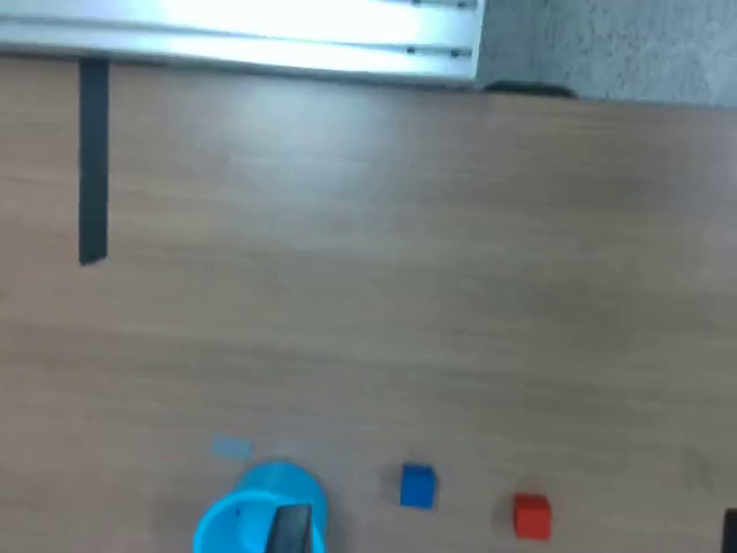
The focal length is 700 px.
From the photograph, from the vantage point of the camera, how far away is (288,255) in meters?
0.563

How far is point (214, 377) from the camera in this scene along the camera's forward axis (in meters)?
0.585

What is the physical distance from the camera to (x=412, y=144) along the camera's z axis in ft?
1.774

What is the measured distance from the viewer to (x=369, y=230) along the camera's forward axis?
1.819ft

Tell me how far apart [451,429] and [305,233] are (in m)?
0.199

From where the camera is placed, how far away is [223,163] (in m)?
0.555

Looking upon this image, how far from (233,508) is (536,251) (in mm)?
325

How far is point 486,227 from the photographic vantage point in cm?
54.6

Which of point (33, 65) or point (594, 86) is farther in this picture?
point (594, 86)

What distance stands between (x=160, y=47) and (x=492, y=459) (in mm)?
400

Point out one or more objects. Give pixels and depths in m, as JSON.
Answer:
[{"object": "blue cube", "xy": [418, 485], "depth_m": 0.558}, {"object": "red cube", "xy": [530, 515], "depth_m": 0.554}, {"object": "blue bin", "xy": [237, 521], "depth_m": 0.596}, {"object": "dark tape strip", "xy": [93, 160], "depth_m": 0.564}]

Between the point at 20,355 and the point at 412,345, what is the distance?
12.94 inches

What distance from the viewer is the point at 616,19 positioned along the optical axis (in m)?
1.197

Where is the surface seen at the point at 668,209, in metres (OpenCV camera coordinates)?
(0.226, -0.052, 0.533)

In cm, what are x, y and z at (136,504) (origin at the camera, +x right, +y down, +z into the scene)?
(-19.8, 19.3, 60.8)

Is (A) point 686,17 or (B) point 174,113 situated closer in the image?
(B) point 174,113

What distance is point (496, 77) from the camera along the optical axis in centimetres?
122.3

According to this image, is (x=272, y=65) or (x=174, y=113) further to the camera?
(x=174, y=113)
